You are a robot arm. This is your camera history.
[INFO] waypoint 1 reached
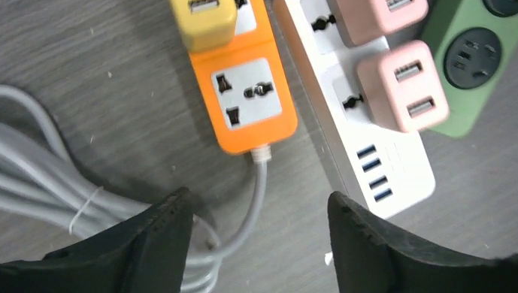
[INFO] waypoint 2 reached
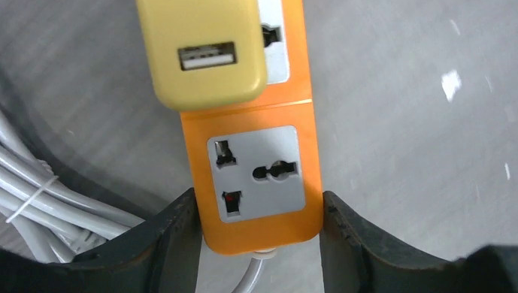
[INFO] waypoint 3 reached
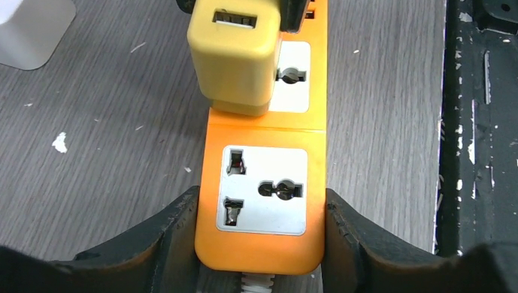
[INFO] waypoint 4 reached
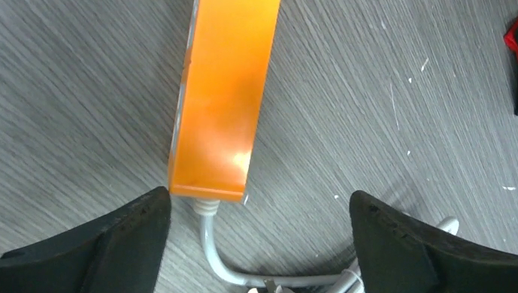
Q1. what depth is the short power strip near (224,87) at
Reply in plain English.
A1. From the lens, the short power strip near (224,87) is about 12.5 cm away.

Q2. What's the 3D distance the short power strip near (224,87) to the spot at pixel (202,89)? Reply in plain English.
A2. In the real scene, the short power strip near (224,87) and the spot at pixel (202,89) are separated by 0.9 cm, point to point.

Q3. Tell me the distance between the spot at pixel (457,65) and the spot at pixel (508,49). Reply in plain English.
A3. distance from the spot at pixel (457,65) to the spot at pixel (508,49) is roughly 6.6 cm

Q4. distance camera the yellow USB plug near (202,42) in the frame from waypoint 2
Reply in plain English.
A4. As far as I can tell, the yellow USB plug near (202,42) in the frame from waypoint 2 is 8.3 cm from the camera.

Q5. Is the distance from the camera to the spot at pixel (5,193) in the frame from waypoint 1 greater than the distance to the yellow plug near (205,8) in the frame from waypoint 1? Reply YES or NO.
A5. YES

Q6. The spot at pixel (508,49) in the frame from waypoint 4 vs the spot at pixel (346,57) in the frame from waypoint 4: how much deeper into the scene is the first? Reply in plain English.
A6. Measured from the camera, the spot at pixel (508,49) in the frame from waypoint 4 sits behind the spot at pixel (346,57) in the frame from waypoint 4 by 6.7 cm.

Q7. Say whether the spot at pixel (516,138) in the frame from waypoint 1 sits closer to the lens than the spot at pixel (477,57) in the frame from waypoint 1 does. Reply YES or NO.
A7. NO

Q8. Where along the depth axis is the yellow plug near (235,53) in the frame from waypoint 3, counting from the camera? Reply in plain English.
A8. In camera coordinates, the yellow plug near (235,53) in the frame from waypoint 3 has a depth of 9.2 cm.

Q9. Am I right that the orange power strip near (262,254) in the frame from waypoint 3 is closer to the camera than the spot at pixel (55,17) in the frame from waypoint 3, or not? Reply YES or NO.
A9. YES

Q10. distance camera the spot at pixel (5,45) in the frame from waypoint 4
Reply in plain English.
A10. The depth of the spot at pixel (5,45) in the frame from waypoint 4 is 14.0 cm.

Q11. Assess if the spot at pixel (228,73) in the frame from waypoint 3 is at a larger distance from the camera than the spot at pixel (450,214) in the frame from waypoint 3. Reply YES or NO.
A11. NO

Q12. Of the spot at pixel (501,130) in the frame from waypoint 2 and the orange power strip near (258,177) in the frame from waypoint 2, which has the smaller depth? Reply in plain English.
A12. Between the spot at pixel (501,130) in the frame from waypoint 2 and the orange power strip near (258,177) in the frame from waypoint 2, the one more in the foreground is the orange power strip near (258,177) in the frame from waypoint 2.

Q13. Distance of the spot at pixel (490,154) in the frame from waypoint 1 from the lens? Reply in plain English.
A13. Looking through the camera, the spot at pixel (490,154) in the frame from waypoint 1 is about 24.2 cm away.

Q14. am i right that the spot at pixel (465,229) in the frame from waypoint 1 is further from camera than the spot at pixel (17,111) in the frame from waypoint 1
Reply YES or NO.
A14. YES

